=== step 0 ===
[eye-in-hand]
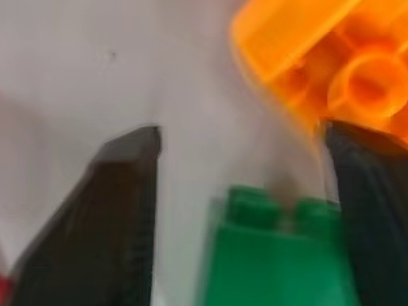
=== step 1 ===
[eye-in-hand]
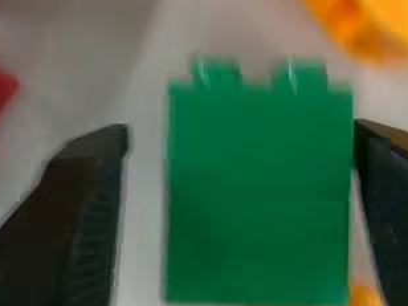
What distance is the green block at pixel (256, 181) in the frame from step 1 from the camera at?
0.093 m.
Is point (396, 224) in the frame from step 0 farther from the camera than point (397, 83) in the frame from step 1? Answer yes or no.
No.
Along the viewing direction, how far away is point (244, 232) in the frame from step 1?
0.093 m.
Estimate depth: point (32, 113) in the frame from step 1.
0.117 m.
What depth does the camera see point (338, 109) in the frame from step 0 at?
0.101 m.
